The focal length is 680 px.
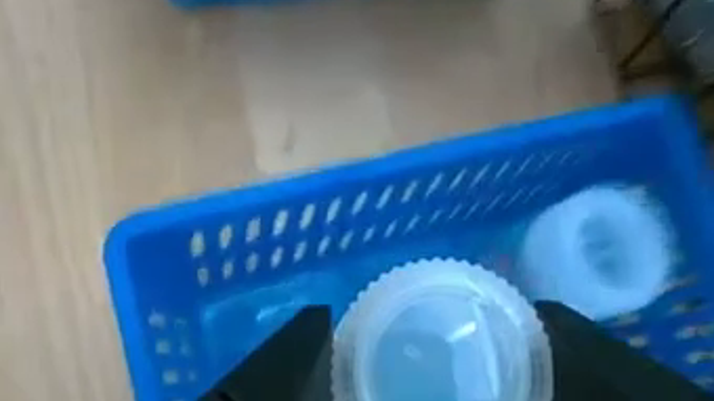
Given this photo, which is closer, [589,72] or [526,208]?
[526,208]

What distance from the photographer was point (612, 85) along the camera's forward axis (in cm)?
25.6

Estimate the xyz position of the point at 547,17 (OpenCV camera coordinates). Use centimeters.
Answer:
(7.3, -7.0, 25.9)

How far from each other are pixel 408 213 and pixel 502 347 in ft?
0.34

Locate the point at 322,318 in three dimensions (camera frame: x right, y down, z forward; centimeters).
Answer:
(-0.5, 1.7, 9.9)

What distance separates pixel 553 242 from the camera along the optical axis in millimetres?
164

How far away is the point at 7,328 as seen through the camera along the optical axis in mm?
192

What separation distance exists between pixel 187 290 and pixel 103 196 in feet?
0.15

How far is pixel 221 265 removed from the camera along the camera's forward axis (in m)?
0.18

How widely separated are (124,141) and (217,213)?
0.247 feet

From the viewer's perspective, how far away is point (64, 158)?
0.21 metres

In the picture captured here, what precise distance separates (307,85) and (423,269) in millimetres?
148

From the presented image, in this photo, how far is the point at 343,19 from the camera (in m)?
0.24

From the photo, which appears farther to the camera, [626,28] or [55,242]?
[626,28]

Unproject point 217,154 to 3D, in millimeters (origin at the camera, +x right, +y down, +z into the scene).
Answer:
(-45, -15, 218)

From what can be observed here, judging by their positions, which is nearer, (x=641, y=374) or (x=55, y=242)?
(x=641, y=374)

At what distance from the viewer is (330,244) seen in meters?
0.20

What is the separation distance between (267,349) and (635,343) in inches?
5.85

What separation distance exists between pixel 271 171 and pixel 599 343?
148 mm

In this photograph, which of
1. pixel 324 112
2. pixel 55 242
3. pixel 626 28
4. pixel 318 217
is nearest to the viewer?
pixel 318 217

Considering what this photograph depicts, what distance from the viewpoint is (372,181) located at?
0.17m

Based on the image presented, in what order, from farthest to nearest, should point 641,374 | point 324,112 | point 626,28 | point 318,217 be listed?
1. point 626,28
2. point 324,112
3. point 318,217
4. point 641,374

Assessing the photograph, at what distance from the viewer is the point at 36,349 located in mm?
192
